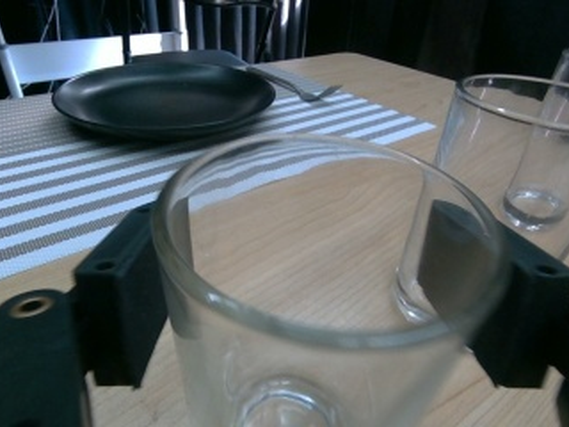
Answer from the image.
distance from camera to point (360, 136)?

383 mm.

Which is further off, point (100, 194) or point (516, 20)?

Point (516, 20).

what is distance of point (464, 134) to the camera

144 mm.

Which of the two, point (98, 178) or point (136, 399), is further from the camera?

Point (98, 178).

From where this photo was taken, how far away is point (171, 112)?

383 mm.

